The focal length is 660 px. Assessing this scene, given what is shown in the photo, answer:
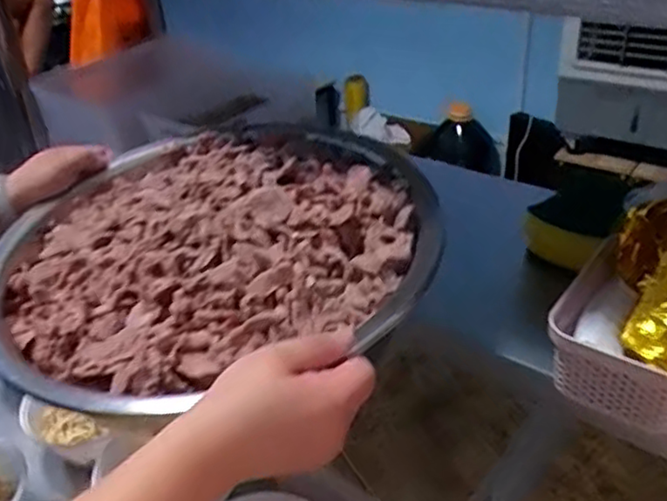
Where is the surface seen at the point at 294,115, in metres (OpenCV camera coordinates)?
(-0.057, -0.193, 0.948)

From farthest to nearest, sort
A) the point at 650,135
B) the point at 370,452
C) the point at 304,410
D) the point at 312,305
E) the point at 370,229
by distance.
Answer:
1. the point at 650,135
2. the point at 370,452
3. the point at 370,229
4. the point at 312,305
5. the point at 304,410

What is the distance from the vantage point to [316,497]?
26.27 inches

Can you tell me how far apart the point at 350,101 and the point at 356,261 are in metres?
2.297

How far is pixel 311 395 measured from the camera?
1.223 feet

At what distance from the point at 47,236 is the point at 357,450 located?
41.5 centimetres

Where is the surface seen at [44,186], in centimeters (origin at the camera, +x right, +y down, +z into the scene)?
(-27.3, -6.1, 60.9)

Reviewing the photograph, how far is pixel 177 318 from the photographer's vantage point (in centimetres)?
46.8

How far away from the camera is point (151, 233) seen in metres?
0.519

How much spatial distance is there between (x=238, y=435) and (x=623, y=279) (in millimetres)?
351

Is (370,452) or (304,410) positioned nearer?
(304,410)

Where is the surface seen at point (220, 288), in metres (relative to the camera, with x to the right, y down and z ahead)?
(-0.084, 0.028, 0.484)

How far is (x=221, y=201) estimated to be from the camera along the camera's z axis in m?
0.537

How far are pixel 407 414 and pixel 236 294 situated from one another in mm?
406

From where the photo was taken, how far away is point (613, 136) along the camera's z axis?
2066mm

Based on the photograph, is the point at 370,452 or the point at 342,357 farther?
the point at 370,452

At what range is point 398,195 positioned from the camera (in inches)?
22.44

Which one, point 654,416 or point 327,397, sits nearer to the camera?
point 327,397

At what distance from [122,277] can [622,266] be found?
401mm

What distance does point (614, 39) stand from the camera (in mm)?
1849

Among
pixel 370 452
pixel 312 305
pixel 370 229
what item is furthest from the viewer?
pixel 370 452

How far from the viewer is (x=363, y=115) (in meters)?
2.593

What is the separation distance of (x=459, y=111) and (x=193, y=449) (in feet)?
7.374
